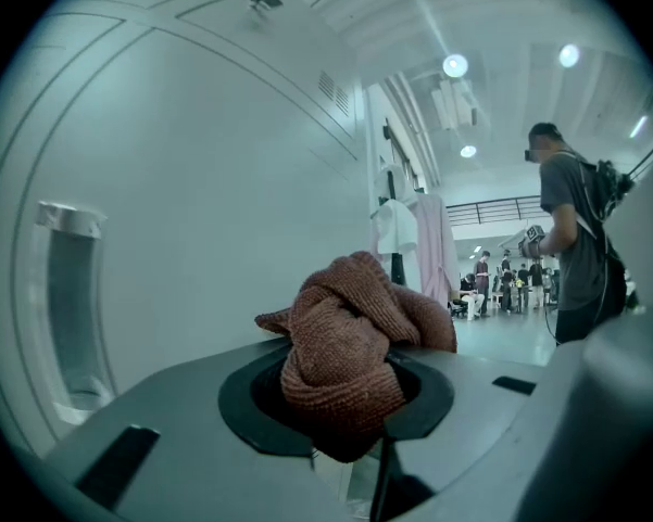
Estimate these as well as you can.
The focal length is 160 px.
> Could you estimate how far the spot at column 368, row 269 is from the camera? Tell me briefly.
Somewhere near 9.1 cm.
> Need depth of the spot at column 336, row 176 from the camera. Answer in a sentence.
I'd estimate 17.4 cm.
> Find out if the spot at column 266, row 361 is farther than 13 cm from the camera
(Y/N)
N
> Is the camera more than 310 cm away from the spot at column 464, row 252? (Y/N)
Y
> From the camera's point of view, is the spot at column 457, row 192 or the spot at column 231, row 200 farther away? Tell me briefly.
Looks like the spot at column 457, row 192.
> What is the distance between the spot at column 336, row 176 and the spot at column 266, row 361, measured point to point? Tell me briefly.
About 18.4 cm.
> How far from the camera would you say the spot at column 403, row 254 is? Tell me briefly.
Roughly 70.6 cm.
